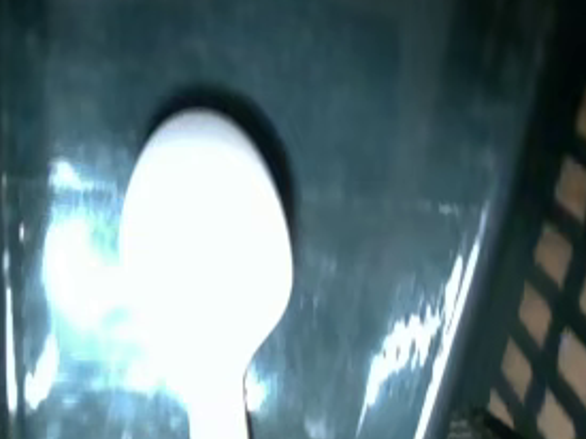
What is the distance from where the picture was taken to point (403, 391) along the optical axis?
0.16m

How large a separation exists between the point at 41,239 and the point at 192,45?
0.05 m

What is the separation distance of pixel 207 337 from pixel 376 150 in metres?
0.05

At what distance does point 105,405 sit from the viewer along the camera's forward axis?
15.7 centimetres

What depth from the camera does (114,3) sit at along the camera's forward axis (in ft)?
0.39

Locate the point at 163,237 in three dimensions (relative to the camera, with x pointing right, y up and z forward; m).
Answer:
(-0.024, -0.003, 0.127)

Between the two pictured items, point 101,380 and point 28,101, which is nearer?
point 28,101

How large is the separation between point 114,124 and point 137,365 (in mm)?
56

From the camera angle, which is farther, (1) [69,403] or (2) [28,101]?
(1) [69,403]

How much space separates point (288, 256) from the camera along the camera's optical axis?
13.5 cm

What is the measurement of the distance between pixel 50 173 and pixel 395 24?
71 millimetres

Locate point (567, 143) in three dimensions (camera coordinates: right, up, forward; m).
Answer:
(0.046, 0.013, 0.122)

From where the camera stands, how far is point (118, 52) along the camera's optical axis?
0.406ft

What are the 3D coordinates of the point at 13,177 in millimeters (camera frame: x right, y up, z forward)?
(-55, 8, 132)

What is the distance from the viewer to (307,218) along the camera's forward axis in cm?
14.2

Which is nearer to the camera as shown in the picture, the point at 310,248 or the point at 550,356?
the point at 550,356

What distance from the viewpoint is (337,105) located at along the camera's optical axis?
13.3 cm

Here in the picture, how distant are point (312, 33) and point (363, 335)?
67mm

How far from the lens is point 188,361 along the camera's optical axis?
142 mm

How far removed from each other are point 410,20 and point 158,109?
0.05 meters

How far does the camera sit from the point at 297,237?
143mm
